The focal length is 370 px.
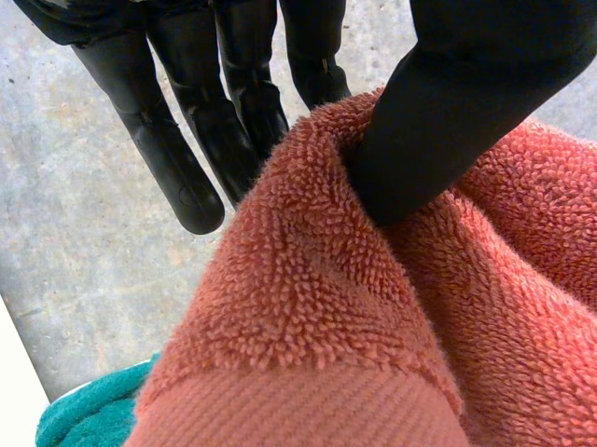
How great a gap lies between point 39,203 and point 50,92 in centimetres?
16.7

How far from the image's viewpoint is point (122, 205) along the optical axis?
1.885 feet

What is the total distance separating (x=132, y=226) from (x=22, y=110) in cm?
22.9

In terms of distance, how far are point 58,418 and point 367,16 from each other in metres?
0.69

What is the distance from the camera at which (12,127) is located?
536 mm

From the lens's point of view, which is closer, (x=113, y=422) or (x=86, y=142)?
(x=113, y=422)

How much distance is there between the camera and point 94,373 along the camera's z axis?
588 mm

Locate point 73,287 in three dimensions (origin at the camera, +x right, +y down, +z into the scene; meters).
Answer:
(-0.356, 0.096, 0.571)

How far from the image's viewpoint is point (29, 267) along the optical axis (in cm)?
55.6

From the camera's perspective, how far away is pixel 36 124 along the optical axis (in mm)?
541

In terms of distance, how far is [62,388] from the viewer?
0.58 m

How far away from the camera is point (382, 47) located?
63.4 centimetres

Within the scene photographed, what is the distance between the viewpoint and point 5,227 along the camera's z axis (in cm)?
54.5

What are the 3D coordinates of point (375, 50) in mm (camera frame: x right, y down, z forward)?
(132, -306, 632)

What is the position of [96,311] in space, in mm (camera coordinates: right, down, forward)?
(-324, 136, 581)

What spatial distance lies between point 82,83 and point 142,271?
11.88 inches

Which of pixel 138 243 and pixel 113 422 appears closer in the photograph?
pixel 113 422

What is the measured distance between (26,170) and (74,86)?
0.15m

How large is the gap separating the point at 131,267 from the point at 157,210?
10.1cm

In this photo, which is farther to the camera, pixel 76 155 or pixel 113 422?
pixel 76 155

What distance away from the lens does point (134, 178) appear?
57.4 cm
